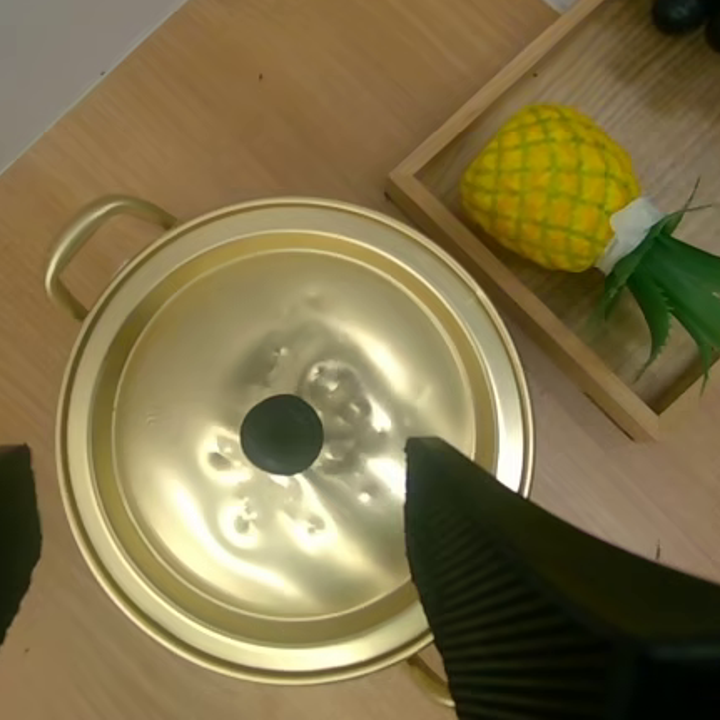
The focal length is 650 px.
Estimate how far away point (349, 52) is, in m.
0.327
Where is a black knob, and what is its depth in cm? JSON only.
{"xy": [283, 431], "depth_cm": 20.7}
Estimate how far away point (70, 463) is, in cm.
24.0
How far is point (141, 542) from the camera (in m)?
0.239
